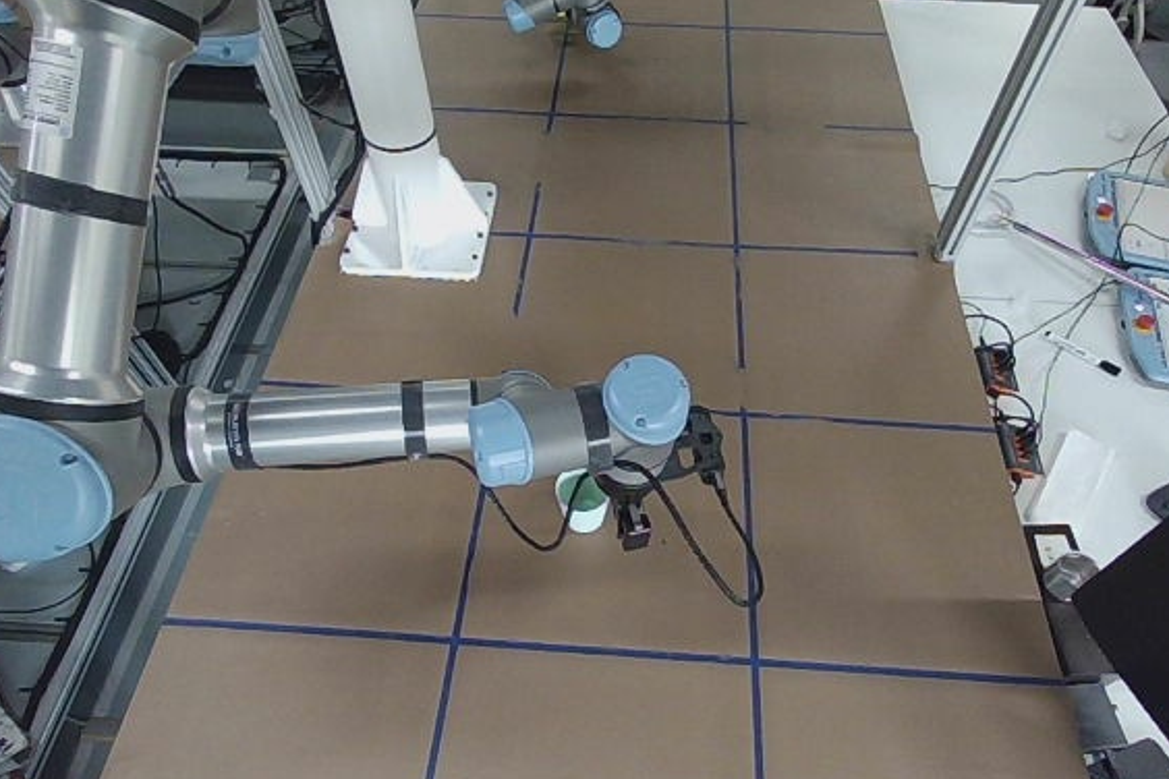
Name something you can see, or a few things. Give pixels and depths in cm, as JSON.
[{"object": "aluminium frame post", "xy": [1014, 119], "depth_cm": 118.5}, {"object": "black computer mouse", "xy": [1161, 502], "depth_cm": 122.8}, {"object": "small metal cup", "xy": [1066, 574], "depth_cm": 108.8}]
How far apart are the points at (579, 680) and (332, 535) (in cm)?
42.0
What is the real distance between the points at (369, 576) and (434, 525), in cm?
11.4
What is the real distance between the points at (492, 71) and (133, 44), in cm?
139.0
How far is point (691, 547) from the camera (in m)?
1.098
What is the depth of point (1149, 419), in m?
1.357
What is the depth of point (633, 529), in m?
0.832
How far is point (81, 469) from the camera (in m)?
0.555
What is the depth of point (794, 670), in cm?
100.3
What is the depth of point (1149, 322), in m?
1.441
